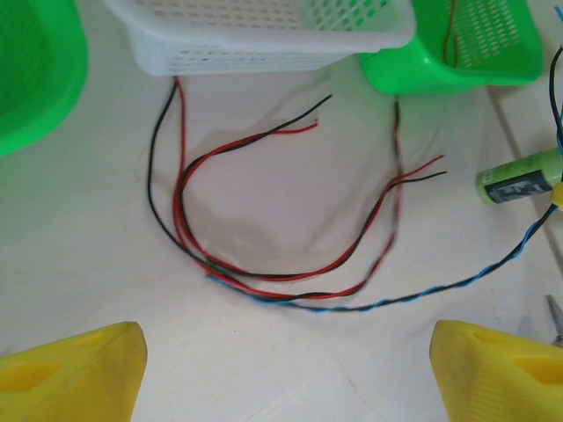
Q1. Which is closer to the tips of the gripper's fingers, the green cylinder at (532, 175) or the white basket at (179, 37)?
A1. the white basket

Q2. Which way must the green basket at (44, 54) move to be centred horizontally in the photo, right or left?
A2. right

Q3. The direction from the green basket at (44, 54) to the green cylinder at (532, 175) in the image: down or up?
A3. down

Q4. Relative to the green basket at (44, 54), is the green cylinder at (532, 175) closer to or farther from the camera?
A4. farther

